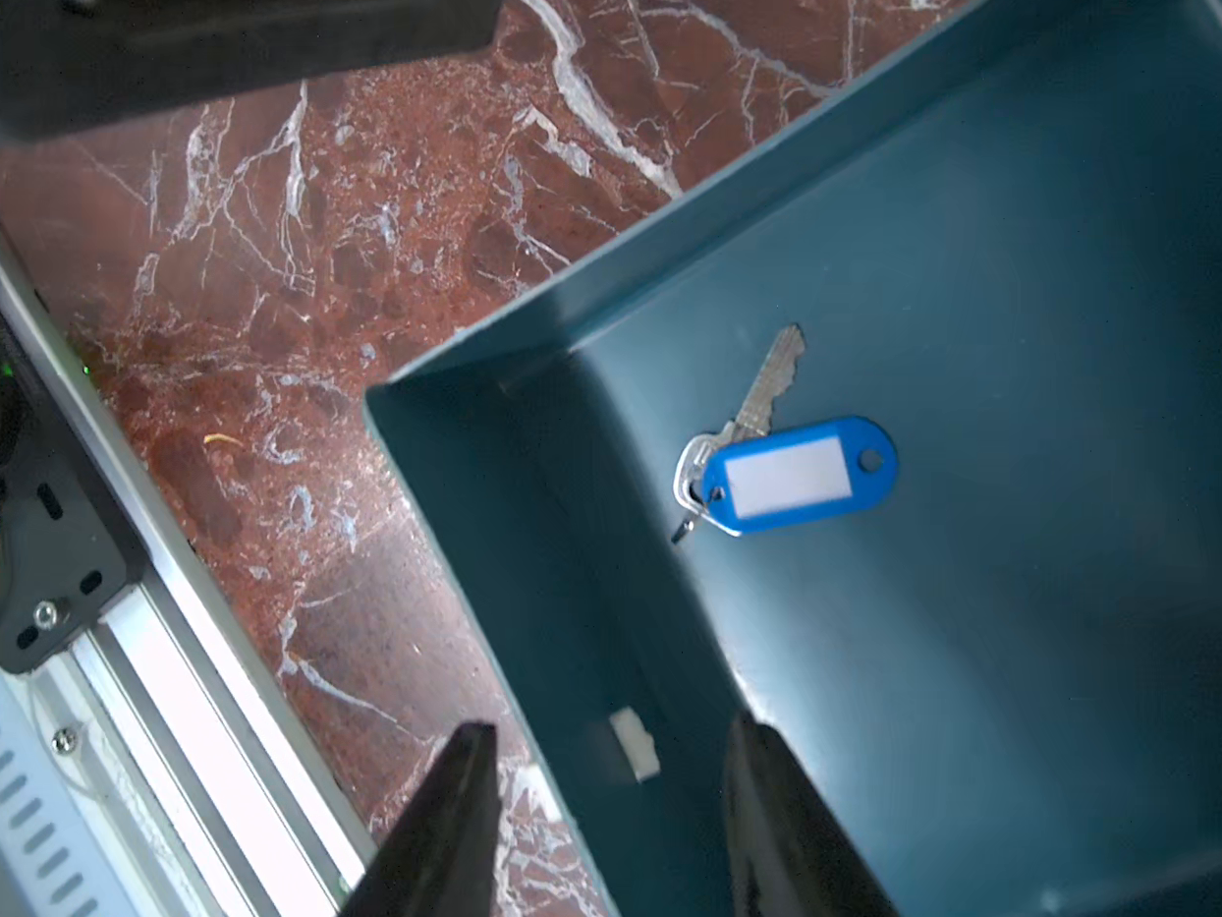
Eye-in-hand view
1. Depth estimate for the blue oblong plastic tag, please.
Close to 169 millimeters.
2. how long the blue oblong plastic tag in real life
Around 49 millimeters long.
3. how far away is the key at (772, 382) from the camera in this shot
Somewhere near 172 millimeters.
